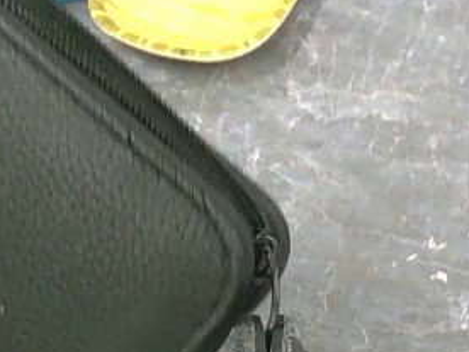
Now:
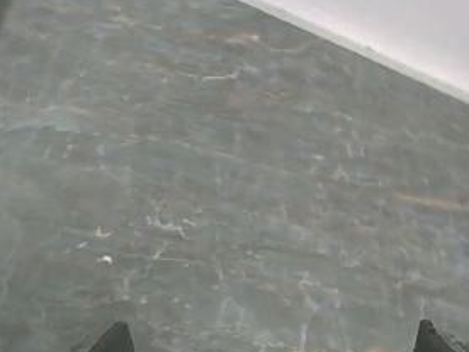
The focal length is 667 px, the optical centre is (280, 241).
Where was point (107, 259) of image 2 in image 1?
[442, 276]
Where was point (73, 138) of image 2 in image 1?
[401, 129]
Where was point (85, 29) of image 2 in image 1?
[413, 2]
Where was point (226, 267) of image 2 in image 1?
out of view
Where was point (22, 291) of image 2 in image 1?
[344, 309]
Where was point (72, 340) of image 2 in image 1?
out of view
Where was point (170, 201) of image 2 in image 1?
out of view
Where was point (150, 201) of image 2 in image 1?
out of view
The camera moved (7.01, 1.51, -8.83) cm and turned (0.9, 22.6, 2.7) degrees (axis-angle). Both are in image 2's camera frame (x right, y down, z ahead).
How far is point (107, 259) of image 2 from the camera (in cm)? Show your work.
Same point in image 1: (442, 276)
Lens distortion: small
Without the rotation = (442, 276) rotated by (-0.9, -22.6, -2.7) degrees = (177, 285)
Shift in x = 177 - 107 = 70 px
Pixels from centre = 177 - 280 = -103 px
Depth = (focal length * move right - pixels from centre * move ahead) / shift = (667 * 7.01 - (-103) * (-8.83)) / 70 = (4675.67 - 909.49) / 70 = 3766.18 / 70 = 53.8 cm
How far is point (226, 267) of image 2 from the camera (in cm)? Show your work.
Same point in image 1: out of view, so can't triangulate
Depth by eye ~ 55.5 cm
